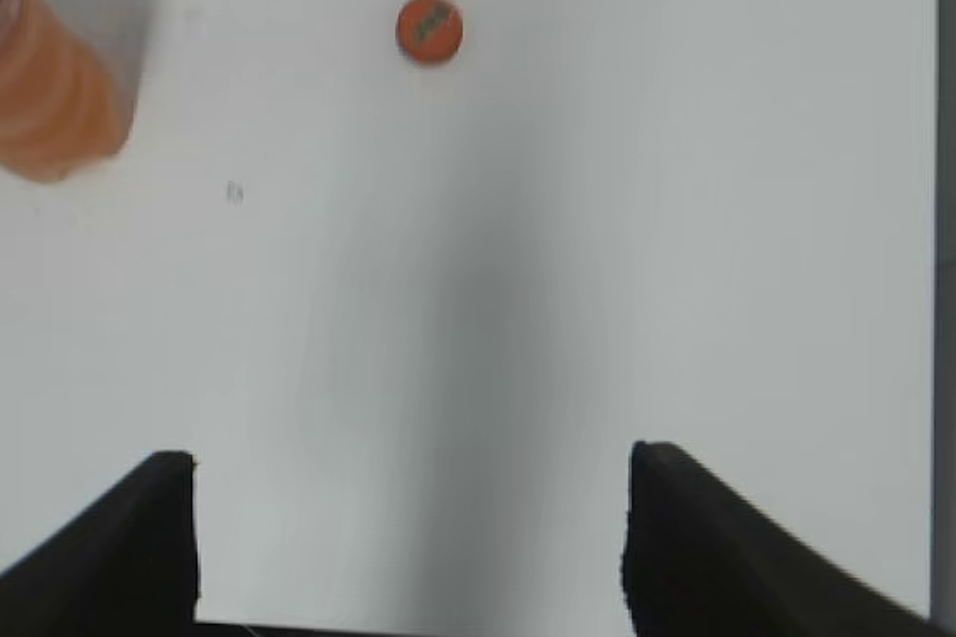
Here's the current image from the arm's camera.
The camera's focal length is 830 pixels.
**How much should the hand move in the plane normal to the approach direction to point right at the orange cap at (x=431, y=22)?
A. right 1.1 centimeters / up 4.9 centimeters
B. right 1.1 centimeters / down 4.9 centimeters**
A

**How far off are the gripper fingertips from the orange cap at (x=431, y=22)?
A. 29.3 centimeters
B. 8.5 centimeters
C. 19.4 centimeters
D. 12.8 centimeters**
A

